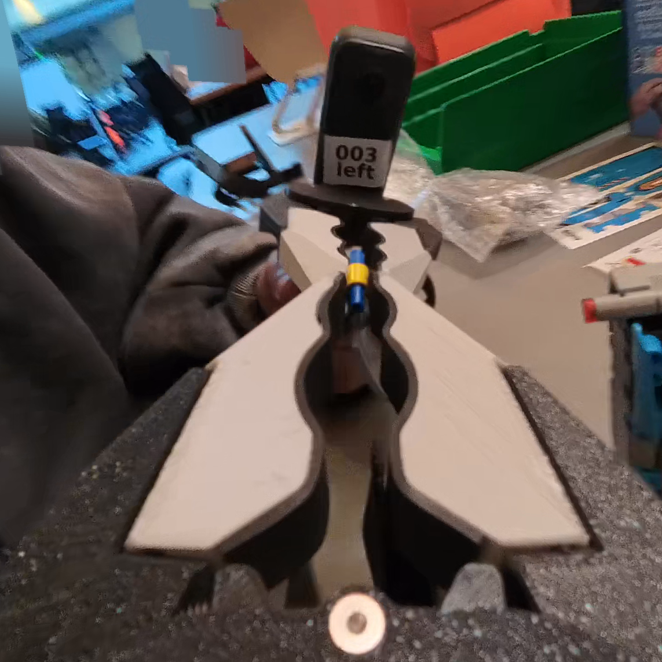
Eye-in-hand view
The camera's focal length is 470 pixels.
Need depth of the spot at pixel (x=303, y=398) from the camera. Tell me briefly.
In this image, the depth of the spot at pixel (x=303, y=398) is roughly 8.9 cm.
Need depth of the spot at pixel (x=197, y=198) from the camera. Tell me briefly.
In this image, the depth of the spot at pixel (x=197, y=198) is roughly 93.5 cm.
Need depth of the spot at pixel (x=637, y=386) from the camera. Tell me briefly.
In this image, the depth of the spot at pixel (x=637, y=386) is roughly 13.6 cm.
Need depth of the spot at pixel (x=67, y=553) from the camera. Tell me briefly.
In this image, the depth of the spot at pixel (x=67, y=553) is roughly 6.6 cm.
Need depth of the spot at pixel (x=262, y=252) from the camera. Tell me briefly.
In this image, the depth of the spot at pixel (x=262, y=252) is roughly 35.3 cm.
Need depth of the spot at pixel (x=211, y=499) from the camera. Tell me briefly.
In this image, the depth of the spot at pixel (x=211, y=499) is roughly 7.1 cm.
